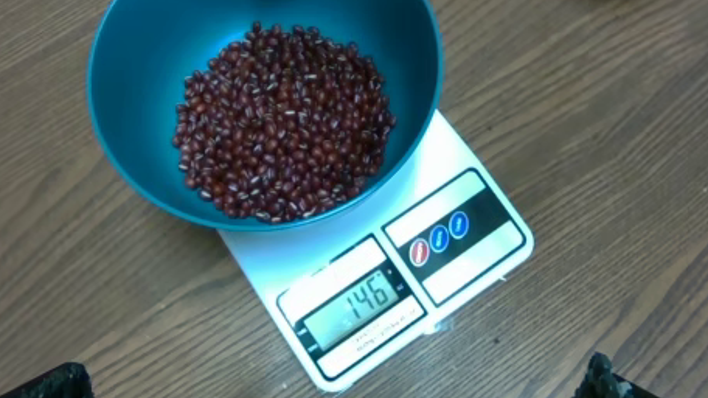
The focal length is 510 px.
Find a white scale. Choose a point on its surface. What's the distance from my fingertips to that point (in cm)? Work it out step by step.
Where the fingertips would meet: at (337, 393), depth ≈ 9.5 cm
White scale: at (362, 275), depth ≈ 29.1 cm
Ahead = object depth - fingertip depth = 29.1 - 9.5 = 19.6 cm
Right of the fingertips ≈ 1.2 cm
Down from the fingertips ≈ 0.1 cm
Straight-line distance = √(ahead² + right² + down²) = √(19.6² + 1.2² + 0.1²) = 19.6 cm
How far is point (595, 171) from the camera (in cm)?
32.3
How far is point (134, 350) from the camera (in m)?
0.300
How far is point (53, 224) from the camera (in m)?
0.325
